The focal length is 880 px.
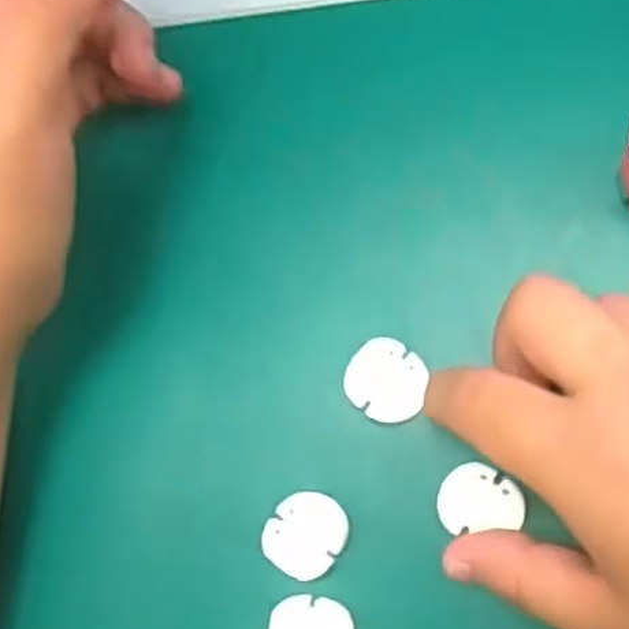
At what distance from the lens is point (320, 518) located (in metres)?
0.287

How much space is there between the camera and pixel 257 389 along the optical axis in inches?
12.23

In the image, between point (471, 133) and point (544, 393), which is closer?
point (544, 393)

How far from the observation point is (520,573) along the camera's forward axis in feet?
0.810

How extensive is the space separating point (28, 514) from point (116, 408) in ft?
0.155

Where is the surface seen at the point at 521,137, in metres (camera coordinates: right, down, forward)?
(0.072, -0.061, 0.302)

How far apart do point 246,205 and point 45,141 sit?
8.8 centimetres

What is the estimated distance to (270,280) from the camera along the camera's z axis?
0.315 meters

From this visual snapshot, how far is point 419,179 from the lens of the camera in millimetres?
311

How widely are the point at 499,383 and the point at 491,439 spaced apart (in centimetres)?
1.6

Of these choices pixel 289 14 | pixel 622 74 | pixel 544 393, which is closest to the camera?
pixel 544 393

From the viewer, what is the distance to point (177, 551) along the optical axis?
12.18 inches

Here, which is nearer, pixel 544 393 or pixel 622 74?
pixel 544 393

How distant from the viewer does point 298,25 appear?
0.323 meters

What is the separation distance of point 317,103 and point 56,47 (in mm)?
107

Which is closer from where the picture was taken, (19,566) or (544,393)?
(544,393)

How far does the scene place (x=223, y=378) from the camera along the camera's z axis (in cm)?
31.4

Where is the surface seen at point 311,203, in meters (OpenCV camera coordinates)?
(-0.001, -0.039, 0.317)

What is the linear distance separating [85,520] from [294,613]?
0.270ft

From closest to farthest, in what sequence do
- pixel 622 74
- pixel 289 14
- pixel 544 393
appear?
1. pixel 544 393
2. pixel 622 74
3. pixel 289 14

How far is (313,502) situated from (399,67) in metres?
0.155

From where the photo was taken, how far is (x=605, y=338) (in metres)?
0.226

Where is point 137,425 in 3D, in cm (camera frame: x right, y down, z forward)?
(-6.2, 4.0, 31.3)
